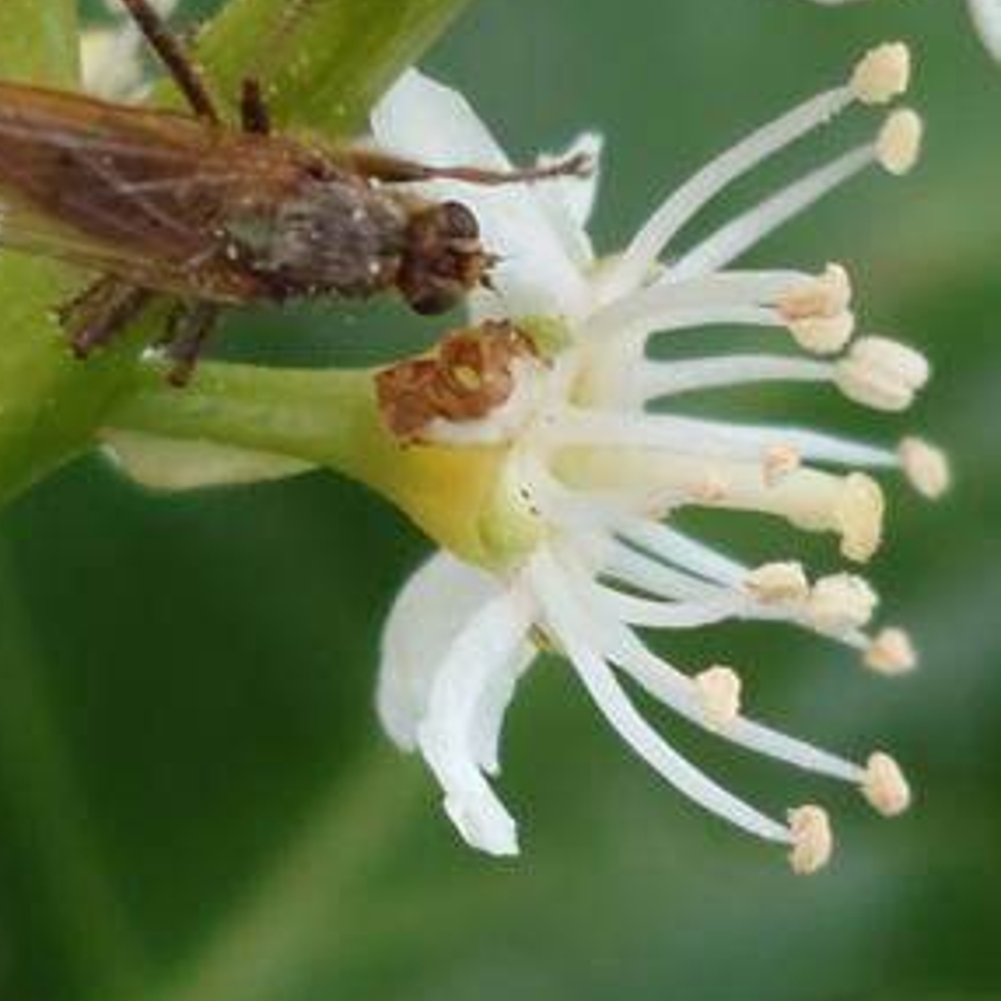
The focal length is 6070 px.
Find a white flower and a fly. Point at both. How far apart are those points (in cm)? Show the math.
White flower: at (652, 467), depth: about 8.2 cm
Fly: at (169, 201), depth: about 7.8 cm
Gap in the image plane: about 0.7 cm
Depth gap = 8.2 - 7.8 = 0.4 cm
Total distance = sqrt(gap in the image plane^2 + depth gap^2) = sqrt(0.7^2 + 0.4^2) = 0.8 cm
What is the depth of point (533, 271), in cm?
8.2
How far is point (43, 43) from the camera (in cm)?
7.9
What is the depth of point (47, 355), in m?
0.079
